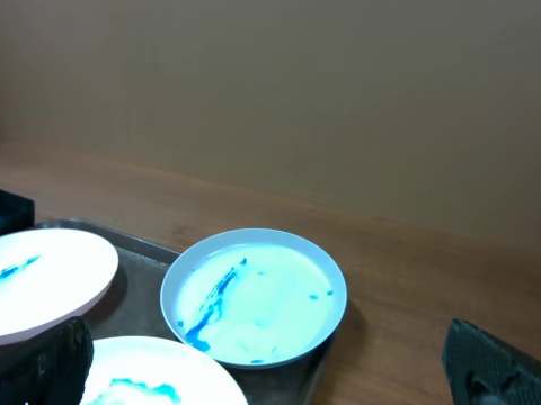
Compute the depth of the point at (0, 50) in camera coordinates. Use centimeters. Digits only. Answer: 78.6
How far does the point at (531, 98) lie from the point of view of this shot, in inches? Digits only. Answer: 18.6
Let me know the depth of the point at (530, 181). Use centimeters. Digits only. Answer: 51.0
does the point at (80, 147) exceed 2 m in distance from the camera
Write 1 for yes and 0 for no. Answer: 0
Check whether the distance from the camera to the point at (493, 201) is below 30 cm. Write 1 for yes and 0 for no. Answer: 0
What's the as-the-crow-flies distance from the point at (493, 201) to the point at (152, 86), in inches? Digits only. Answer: 23.9
